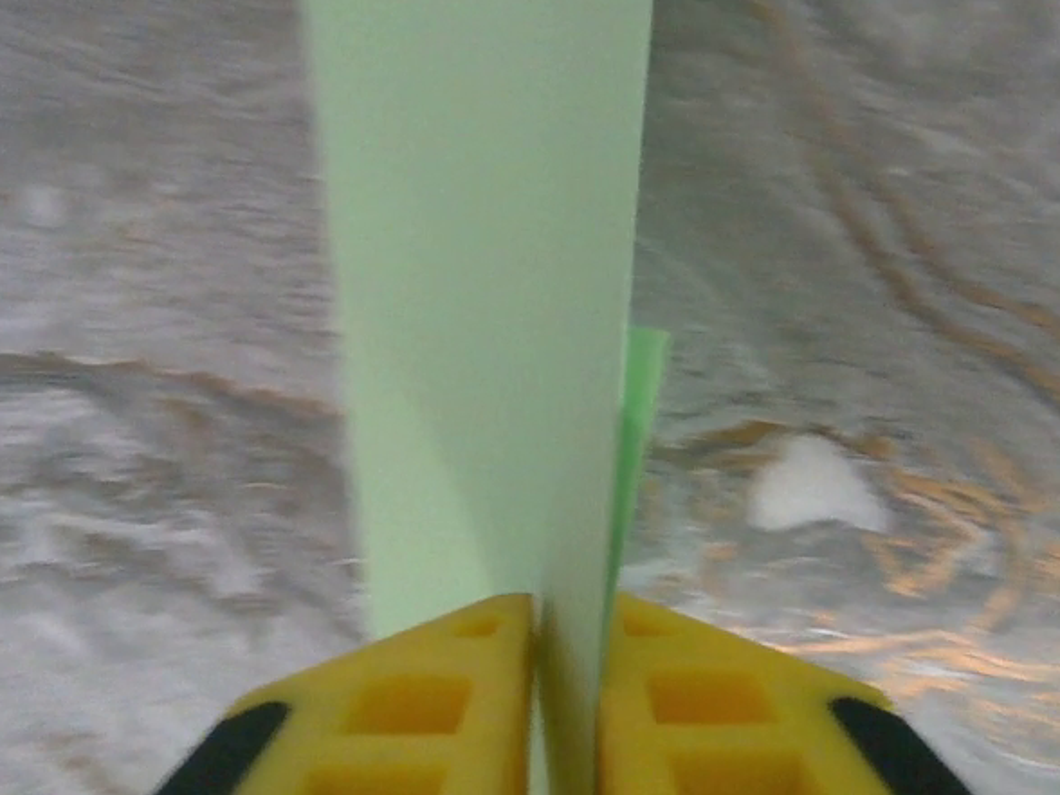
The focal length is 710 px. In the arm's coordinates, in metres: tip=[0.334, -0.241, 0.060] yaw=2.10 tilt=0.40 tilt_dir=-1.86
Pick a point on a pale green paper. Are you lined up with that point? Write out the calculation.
Pale green paper: at (478, 56)
Going straight down, the gripper lands at: (556, 631)
Error right in the picture: about -0.026 m
Error up in the picture: about 0.084 m
Picture right, in the arm's axes = (cos(yaw), sin(yaw)) = (cos(2.10), sin(2.10)) = (-0.505, 0.863)
Picture up, in the arm's axes = (-sin(yaw), cos(yaw)) = (-0.863, -0.505)
Move = error right * picture right + error up * picture up = -0.026 * (-0.505, 0.863) + 0.084 * (-0.863, -0.505) = (-0.059, -0.065) m
Target = tip + move = (0.334, -0.241) + (-0.059, -0.065) = (0.275, -0.306) m
Distance to move = sqrt((-0.059)^2 + (-0.065)^2) = 0.088 m
Lined up (within 0.02 m)? 0.088 >= 0.02, so no
